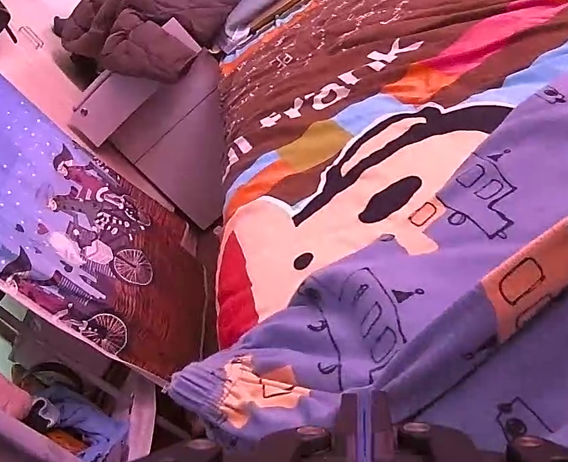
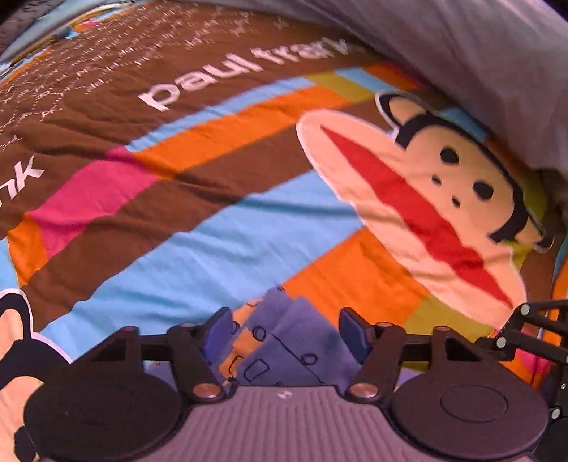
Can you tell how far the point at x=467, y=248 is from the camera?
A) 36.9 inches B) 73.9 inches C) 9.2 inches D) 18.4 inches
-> C
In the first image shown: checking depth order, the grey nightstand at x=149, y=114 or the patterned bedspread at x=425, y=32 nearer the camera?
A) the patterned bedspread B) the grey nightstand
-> A
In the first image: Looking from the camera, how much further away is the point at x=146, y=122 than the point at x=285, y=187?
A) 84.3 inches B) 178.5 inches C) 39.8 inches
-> C
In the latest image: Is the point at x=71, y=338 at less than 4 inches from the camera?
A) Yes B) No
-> B
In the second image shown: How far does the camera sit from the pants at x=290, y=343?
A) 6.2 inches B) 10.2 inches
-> A
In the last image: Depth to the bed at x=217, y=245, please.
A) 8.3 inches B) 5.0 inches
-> A
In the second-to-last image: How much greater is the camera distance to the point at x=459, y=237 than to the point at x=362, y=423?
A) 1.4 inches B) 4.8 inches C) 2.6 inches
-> B
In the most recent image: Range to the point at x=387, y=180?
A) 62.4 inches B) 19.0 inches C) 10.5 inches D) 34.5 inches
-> C
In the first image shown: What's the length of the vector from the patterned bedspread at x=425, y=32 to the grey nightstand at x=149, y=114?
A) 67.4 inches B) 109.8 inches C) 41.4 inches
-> C
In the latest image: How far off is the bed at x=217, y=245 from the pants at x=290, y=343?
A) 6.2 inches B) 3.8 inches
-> B
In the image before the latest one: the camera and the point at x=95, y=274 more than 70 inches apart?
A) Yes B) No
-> B
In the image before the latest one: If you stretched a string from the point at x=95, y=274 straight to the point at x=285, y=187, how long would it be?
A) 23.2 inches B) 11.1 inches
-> A
